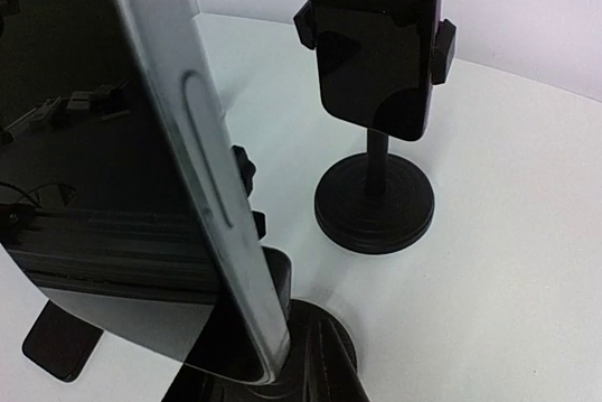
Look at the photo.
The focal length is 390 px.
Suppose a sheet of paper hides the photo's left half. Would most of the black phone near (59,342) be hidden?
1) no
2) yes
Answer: 2) yes
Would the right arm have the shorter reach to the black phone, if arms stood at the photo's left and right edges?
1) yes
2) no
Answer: 2) no
